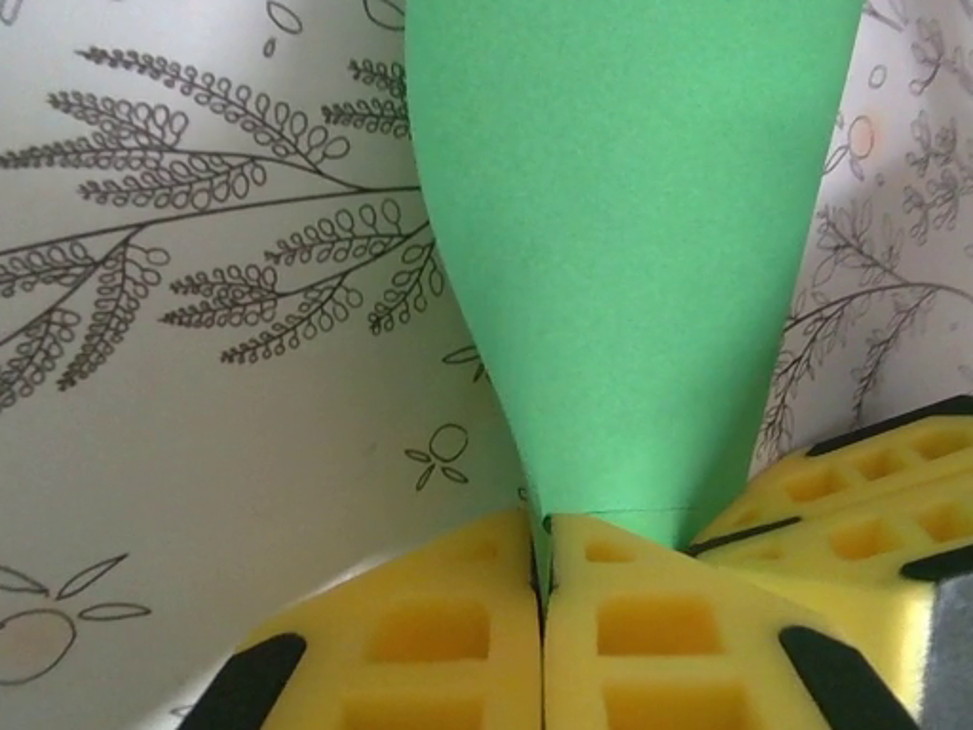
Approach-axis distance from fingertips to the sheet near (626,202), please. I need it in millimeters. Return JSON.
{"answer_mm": 37}
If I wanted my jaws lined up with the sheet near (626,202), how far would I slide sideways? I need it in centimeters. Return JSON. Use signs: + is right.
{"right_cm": 1.3}
